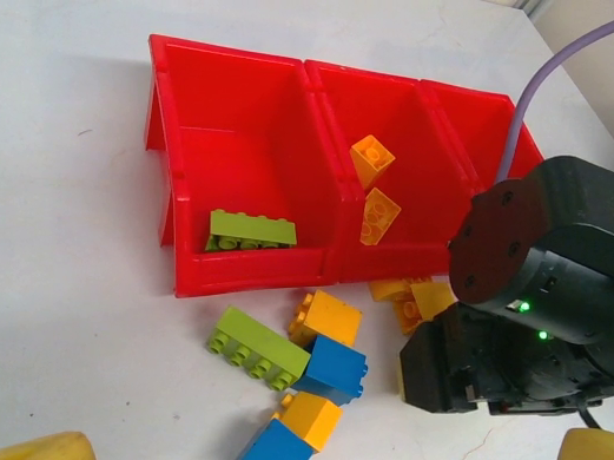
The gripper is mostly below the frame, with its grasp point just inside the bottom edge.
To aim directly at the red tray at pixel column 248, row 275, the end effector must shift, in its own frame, down.
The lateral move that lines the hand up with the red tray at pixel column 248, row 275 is 5.0cm to the left.
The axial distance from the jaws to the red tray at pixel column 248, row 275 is 21.2cm.
